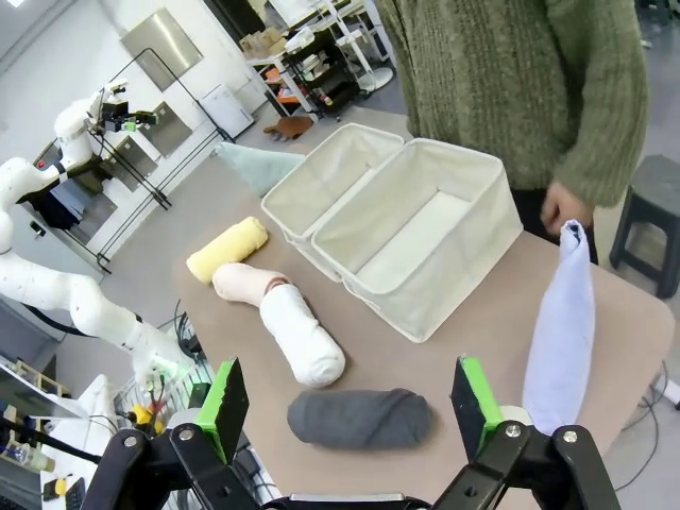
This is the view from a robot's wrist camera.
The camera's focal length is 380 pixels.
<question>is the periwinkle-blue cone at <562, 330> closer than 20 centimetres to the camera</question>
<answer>no</answer>
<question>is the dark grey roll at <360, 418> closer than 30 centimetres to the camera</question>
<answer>no</answer>
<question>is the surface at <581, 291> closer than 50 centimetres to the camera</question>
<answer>yes</answer>
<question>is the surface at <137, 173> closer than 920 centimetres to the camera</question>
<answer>yes</answer>
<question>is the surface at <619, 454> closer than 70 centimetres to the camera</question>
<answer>no</answer>
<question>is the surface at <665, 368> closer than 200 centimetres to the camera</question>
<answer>yes</answer>
